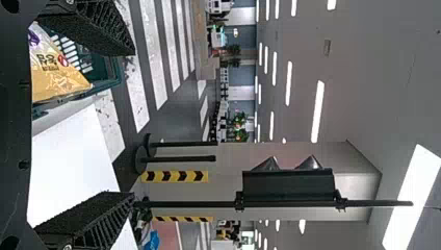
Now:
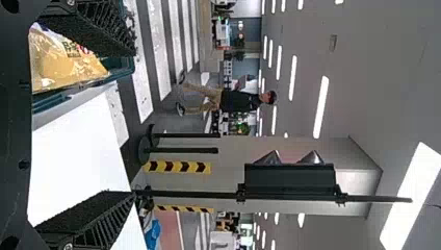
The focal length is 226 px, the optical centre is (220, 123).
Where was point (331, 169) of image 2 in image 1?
[330, 174]
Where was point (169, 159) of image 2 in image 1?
[166, 169]
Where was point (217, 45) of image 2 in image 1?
[213, 53]
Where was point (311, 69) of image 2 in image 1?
[307, 73]
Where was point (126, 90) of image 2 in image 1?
[121, 99]
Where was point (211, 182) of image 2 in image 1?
[209, 191]
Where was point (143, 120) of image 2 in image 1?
[139, 129]
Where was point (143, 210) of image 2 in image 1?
[140, 222]
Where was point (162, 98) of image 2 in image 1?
[159, 107]
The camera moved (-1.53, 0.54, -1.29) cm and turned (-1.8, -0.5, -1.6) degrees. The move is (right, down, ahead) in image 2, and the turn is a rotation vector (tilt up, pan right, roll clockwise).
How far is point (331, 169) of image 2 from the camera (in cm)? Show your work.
In image 1: (330, 174)
Lens distortion: small
With the camera's turn undone = (330, 174) rotated by (1.8, 0.5, 1.6) degrees = (330, 170)
Parallax in x = 330 - 331 = -1 px, too small to triangulate
Depth by eye ≈ 176.9 cm
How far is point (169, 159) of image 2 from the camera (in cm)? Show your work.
In image 1: (166, 169)
Lens distortion: small
With the camera's turn undone = (166, 169) rotated by (1.8, 0.5, 1.6) degrees = (167, 160)
Parallax in x = 167 - 169 = -2 px, too small to triangulate
Depth by eye ≈ 275.7 cm
